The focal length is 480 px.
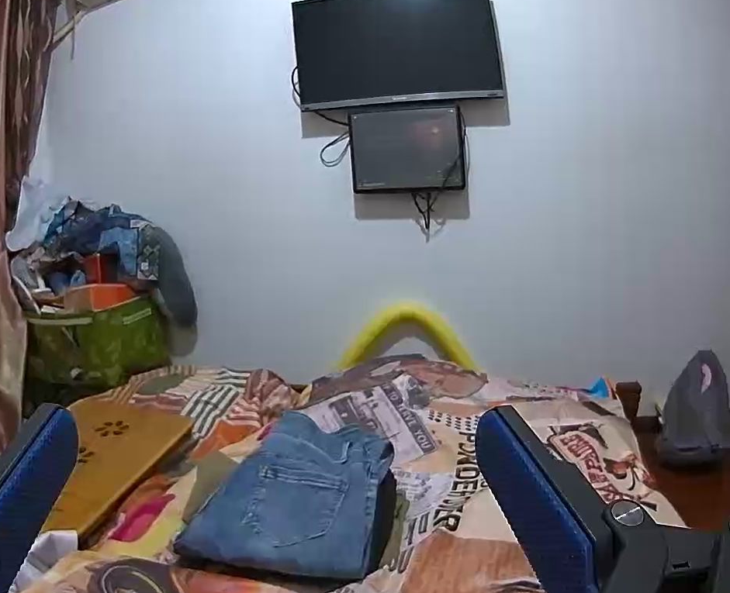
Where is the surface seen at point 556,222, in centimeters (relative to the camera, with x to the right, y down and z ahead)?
(69.6, -25.3, 161.5)

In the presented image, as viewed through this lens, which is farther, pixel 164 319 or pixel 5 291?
pixel 164 319

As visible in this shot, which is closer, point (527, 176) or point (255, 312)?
point (527, 176)

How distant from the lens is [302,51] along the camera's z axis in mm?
1583

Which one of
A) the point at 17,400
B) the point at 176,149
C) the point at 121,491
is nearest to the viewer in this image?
the point at 121,491

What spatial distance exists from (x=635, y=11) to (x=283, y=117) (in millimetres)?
1467

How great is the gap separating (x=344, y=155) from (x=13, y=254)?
4.792ft

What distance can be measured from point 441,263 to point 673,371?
107.9cm

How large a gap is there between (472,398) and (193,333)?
1398mm

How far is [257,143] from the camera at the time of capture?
5.746 feet

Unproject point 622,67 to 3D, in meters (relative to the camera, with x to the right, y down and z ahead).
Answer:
(0.989, -0.804, 1.437)

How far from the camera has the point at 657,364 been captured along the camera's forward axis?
5.387 feet

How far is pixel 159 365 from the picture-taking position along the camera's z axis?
1.87 m

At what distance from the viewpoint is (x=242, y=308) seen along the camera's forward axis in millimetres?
1899

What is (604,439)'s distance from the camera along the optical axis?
730mm

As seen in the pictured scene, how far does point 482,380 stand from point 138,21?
2.01 meters

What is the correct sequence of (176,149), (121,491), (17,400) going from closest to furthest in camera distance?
(121,491), (17,400), (176,149)

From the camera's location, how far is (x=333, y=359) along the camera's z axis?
187.6 cm

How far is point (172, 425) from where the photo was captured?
98.0cm

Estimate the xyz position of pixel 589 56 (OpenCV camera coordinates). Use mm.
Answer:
(857, -838, 1454)

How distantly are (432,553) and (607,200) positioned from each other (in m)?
1.46

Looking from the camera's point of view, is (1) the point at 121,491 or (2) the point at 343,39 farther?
(2) the point at 343,39

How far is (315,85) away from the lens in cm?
160.3
